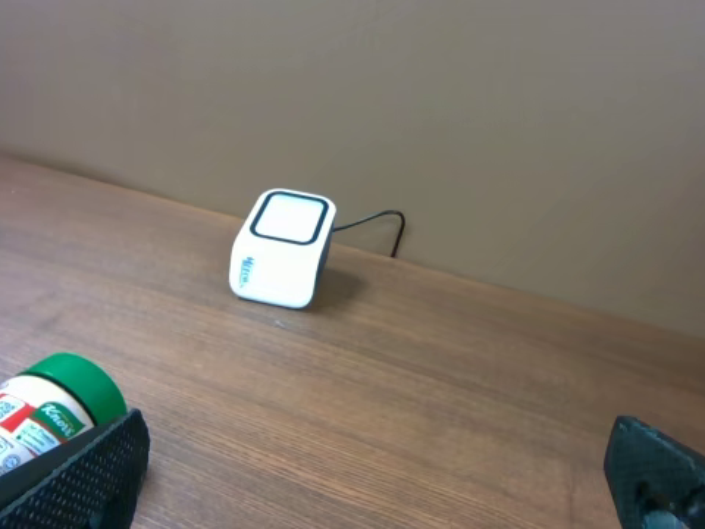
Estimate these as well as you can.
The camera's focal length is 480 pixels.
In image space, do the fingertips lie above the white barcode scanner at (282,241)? No
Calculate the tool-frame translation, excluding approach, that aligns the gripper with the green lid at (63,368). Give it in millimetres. Left: 182 millimetres; down: 97 millimetres
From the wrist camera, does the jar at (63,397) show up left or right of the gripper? Left
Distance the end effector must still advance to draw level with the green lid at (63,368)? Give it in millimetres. 150 millimetres
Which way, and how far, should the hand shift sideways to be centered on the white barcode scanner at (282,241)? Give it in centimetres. Left: 10.0 centimetres
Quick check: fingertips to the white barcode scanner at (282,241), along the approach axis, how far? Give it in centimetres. 38.1 centimetres
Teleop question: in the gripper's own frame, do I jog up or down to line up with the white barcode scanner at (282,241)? Down
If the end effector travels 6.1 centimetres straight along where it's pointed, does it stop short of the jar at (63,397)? Yes
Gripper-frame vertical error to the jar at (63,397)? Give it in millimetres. Down: 103 millimetres
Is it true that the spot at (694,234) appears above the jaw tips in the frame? Yes
